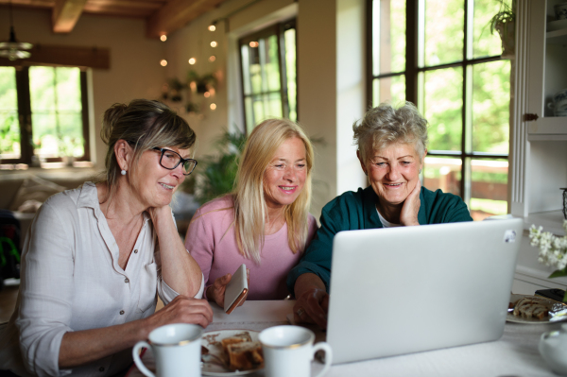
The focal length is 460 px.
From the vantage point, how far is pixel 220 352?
3.06 ft

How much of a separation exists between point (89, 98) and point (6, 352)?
6.30 metres

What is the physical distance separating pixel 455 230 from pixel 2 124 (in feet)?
22.9

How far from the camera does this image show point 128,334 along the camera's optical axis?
3.34 feet

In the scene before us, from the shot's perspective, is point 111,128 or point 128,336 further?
point 111,128

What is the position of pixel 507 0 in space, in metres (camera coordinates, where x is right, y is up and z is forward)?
(1.15, 0.97, 2.36)

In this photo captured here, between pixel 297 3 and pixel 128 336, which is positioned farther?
pixel 297 3

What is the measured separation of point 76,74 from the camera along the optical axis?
6.76 meters

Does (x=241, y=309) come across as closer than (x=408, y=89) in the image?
Yes

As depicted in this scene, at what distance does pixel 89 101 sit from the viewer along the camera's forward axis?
22.5 feet

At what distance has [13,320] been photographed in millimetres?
1262

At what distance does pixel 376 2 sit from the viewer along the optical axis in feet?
10.8

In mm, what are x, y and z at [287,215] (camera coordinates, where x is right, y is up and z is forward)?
(16, -106, 1771)

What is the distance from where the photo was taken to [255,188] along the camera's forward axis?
171 centimetres

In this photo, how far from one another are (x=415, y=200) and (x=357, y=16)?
2243 millimetres

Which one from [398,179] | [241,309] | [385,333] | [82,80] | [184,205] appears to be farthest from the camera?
[82,80]

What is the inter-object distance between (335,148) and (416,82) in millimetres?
775

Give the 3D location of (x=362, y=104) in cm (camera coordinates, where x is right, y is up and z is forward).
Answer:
(60, 64, 350)

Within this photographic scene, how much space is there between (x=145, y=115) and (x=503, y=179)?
2.01 meters

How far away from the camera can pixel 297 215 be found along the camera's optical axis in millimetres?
1758

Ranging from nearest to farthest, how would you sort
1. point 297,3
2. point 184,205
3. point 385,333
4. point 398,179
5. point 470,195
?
1. point 385,333
2. point 398,179
3. point 470,195
4. point 297,3
5. point 184,205

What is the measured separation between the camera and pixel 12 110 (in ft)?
20.9

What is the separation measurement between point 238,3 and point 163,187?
392cm
